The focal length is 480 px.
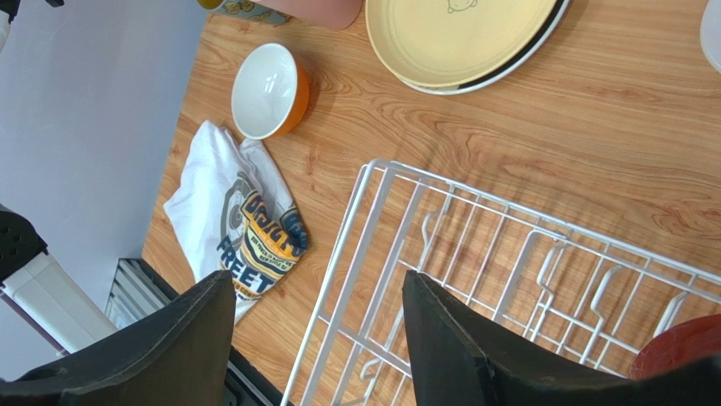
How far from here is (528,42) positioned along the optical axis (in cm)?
42.4

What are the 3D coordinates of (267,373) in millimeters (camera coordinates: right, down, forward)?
(-123, 225, 615)

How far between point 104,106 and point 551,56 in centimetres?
66.7

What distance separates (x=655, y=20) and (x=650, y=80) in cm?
4.7

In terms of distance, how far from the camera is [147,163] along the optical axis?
848 millimetres

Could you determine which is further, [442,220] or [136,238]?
[136,238]

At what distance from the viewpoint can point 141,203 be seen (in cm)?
86.7

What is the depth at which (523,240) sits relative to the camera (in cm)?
43.9

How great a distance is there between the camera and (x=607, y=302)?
0.395 metres

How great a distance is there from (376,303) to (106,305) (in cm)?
64.0

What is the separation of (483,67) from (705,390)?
1.483 ft

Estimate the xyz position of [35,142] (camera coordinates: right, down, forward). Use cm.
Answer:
(-50.4, -9.5, 70.0)

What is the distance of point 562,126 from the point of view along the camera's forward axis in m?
0.429

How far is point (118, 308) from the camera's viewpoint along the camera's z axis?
862 mm

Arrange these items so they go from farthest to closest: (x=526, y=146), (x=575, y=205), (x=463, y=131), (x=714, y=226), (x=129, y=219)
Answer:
(x=129, y=219), (x=463, y=131), (x=526, y=146), (x=575, y=205), (x=714, y=226)

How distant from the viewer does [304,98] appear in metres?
0.576

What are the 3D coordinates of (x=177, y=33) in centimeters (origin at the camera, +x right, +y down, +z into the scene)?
(-31.2, -28.9, 80.1)

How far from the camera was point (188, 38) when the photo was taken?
2.682 feet

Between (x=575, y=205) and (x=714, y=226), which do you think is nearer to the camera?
(x=714, y=226)

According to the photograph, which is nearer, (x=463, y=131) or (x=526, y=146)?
(x=526, y=146)

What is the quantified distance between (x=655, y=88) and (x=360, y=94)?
11.30 inches

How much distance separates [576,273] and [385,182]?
0.574ft

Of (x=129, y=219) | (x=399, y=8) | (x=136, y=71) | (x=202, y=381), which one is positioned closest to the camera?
(x=202, y=381)
